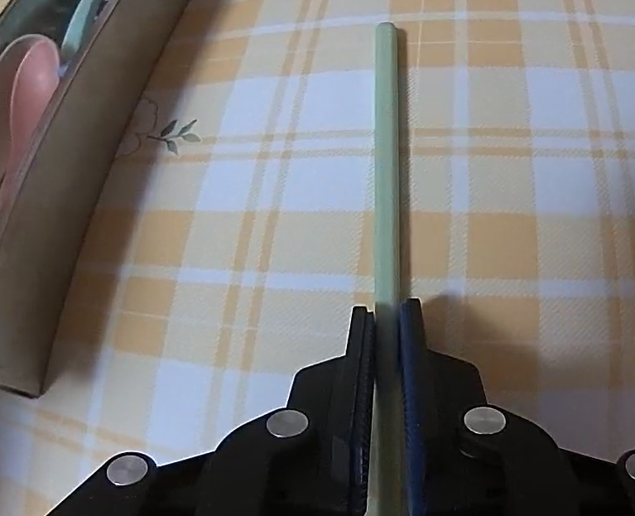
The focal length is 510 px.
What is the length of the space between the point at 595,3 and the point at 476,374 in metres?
0.150

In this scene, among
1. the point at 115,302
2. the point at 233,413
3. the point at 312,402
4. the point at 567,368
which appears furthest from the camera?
the point at 115,302

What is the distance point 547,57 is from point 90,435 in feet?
0.633

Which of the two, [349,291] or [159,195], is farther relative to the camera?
[159,195]

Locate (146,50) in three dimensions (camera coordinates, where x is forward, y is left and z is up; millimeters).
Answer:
(192, 73, 83)

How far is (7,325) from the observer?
136 mm

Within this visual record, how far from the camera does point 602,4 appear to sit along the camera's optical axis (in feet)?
0.499

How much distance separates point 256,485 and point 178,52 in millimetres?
184

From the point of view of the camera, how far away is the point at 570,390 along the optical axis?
11.2 centimetres

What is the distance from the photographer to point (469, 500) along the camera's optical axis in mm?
68

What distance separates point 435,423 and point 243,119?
0.419 feet

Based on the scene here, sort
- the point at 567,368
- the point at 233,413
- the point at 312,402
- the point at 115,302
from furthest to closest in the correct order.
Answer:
1. the point at 115,302
2. the point at 233,413
3. the point at 567,368
4. the point at 312,402

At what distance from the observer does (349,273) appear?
0.460 feet

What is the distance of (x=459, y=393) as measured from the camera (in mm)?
89

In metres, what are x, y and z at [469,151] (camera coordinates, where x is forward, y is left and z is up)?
(0.144, -0.045, 0.031)

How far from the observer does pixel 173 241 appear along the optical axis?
16.2 cm

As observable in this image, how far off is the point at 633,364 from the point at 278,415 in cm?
8.8

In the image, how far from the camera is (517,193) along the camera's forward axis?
13.5 centimetres

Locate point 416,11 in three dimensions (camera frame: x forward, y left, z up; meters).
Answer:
(0.173, -0.036, 0.092)

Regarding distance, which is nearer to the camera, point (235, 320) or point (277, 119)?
point (235, 320)

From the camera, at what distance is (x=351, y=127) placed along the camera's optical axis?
0.522 ft

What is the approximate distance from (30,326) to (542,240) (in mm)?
158

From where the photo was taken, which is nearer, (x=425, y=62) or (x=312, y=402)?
(x=312, y=402)
